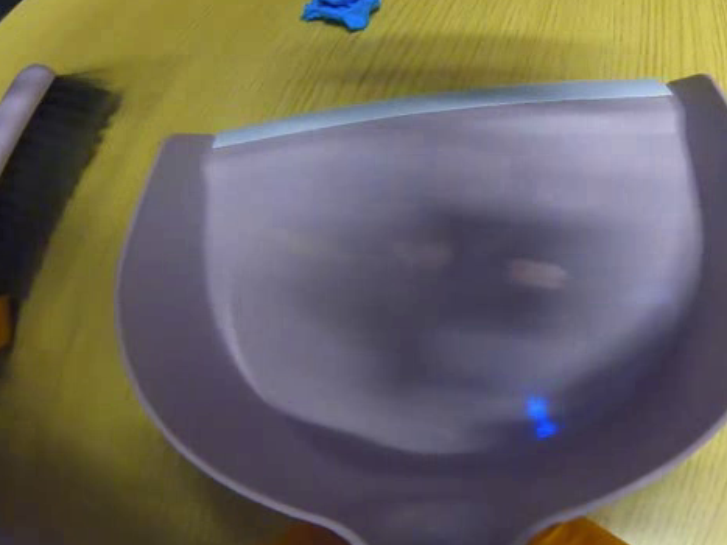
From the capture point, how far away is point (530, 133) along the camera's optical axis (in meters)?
0.15

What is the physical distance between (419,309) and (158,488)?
129 mm

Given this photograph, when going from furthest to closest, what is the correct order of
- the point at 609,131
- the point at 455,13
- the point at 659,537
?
1. the point at 455,13
2. the point at 609,131
3. the point at 659,537

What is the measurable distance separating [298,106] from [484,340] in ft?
0.45

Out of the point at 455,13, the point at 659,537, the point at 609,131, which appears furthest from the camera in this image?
the point at 455,13

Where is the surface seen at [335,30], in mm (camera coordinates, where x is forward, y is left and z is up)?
(215, 18, 132)

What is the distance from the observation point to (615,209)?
14.4 cm

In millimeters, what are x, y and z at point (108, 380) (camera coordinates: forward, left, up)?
(187, 109, -50)

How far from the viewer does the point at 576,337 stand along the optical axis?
13.9cm

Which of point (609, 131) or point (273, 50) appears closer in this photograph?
point (609, 131)

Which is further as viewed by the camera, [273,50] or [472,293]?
[273,50]

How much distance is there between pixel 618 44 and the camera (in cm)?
17.0

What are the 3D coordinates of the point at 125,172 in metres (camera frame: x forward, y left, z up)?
(0.223, 0.119, 0.055)

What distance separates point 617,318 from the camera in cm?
13.6

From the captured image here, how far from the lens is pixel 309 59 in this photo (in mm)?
212

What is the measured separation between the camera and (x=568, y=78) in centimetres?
17.1

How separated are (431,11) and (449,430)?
0.20 meters

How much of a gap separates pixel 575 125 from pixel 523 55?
0.06m

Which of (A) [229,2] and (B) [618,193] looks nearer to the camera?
(B) [618,193]

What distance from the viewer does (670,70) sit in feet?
0.52

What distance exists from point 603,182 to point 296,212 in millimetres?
107

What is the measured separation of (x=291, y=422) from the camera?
0.15 metres

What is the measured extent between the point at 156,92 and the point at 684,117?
9.83 inches
